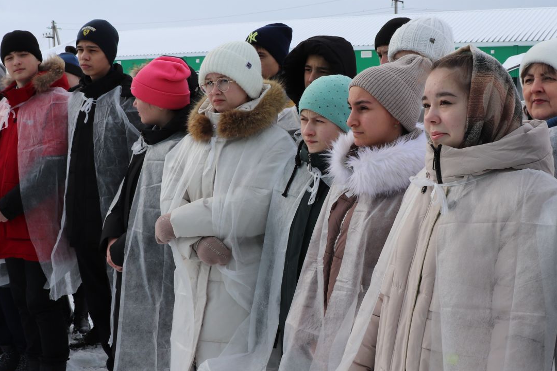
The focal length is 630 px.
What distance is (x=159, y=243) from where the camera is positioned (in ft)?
10.8

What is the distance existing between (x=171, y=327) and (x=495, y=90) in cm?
215

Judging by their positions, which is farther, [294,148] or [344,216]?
[294,148]

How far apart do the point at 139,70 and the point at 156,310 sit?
49.9 inches

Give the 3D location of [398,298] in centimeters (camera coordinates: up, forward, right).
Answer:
(-31, 173, 33)

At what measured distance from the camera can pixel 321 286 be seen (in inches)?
91.6

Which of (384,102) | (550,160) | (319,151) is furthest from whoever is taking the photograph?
(319,151)

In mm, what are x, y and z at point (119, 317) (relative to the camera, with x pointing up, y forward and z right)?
(-679, 3370, -810)

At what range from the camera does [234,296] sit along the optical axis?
9.14 ft

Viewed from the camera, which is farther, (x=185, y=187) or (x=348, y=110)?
(x=185, y=187)

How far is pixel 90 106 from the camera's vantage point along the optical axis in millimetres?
3899

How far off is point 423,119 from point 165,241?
1444mm

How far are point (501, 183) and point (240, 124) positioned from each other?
1519 mm

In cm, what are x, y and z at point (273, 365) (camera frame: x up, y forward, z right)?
(-77, 273, -2)

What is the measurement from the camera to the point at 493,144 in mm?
1539

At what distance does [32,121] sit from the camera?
407cm

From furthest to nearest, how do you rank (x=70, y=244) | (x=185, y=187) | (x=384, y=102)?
(x=70, y=244), (x=185, y=187), (x=384, y=102)

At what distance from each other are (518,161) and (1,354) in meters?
4.44

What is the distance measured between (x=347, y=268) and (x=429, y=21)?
5.52 ft

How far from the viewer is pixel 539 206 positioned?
1.49 meters

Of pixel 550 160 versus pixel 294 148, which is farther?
pixel 294 148

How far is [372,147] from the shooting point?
2187 millimetres

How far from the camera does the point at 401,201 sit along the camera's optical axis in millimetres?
2117
